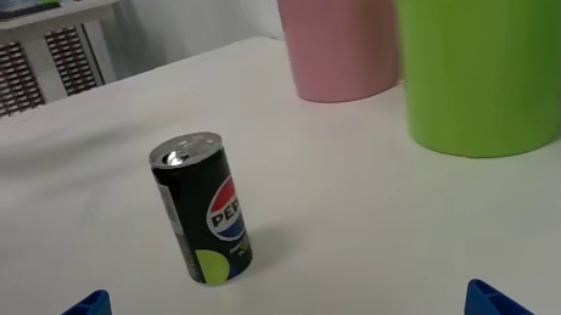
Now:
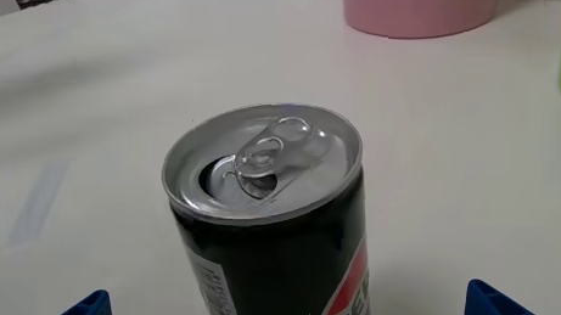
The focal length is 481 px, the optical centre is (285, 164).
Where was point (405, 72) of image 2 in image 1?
[322, 124]
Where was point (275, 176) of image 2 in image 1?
[188, 155]
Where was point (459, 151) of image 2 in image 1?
[335, 166]
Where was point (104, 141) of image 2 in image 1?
[131, 174]
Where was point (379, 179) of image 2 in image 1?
[284, 183]
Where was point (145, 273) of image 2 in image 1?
[150, 233]
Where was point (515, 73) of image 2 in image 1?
[388, 121]
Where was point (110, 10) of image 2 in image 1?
[138, 93]
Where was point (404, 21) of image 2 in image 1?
[328, 92]
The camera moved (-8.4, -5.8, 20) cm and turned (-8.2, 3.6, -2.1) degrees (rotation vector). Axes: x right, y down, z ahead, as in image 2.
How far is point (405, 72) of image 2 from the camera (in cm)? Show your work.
Same point in image 1: (322, 124)
Lens distortion: small
Corrected for the turn = (322, 124) rotated by (8.2, -3.6, 2.1) degrees = (295, 54)
Parallax in x = 295 - 405 = -110 px
Pixels from centre = 295 - 285 = 10 px
Depth = (focal length · move right - pixels from centre · move ahead) / parallax = (481 · (-8.4) - 10 · 20) / (-110) = (-4040.4 - 200) / (-110) = -4240.4 / (-110) = 38.5 cm
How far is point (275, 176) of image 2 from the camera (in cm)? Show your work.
Same point in image 1: (188, 155)
Lens distortion: small
Corrected for the turn = (188, 155) rotated by (8.2, -3.6, 2.1) degrees = (156, 81)
Parallax in x = 156 - 275 = -119 px
Pixels from centre = 156 - 285 = -129 px
Depth = (focal length · move right - pixels from centre · move ahead) / parallax = (481 · (-8.4) - (-129) · 20) / (-119) = (-4040.4 - (-2580)) / (-119) = -1460.4 / (-119) = 12.3 cm
